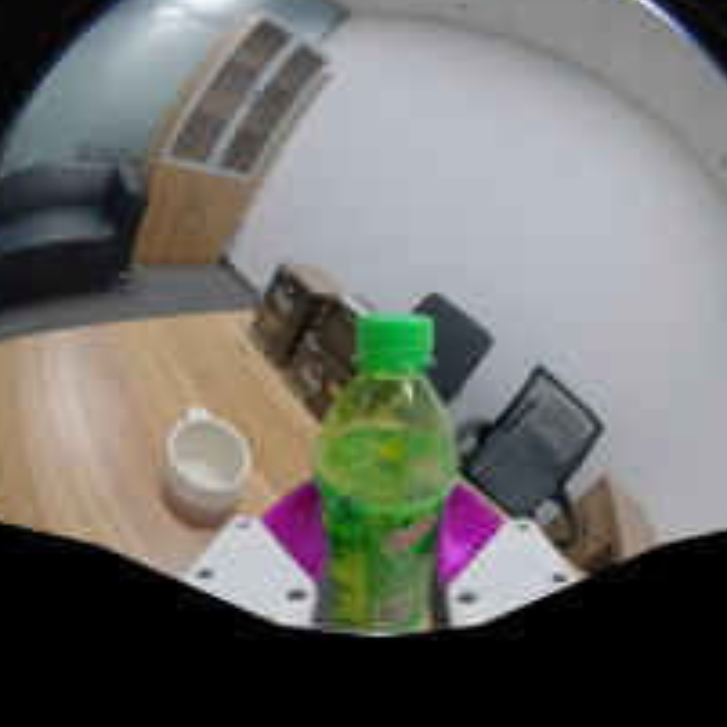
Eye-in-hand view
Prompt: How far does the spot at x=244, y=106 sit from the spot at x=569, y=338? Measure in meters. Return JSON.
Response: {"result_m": 2.31}

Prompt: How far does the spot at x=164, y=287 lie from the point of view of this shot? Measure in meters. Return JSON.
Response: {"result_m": 1.65}

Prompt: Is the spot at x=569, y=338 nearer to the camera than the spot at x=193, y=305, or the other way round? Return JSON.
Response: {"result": "spot at x=569, y=338"}

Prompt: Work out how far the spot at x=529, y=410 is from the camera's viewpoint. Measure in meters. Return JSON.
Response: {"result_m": 0.97}

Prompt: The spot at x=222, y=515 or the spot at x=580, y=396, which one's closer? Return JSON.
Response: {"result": "spot at x=222, y=515"}

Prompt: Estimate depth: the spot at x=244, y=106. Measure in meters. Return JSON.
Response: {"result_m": 1.38}

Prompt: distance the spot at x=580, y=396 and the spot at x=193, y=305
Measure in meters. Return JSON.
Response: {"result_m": 2.16}

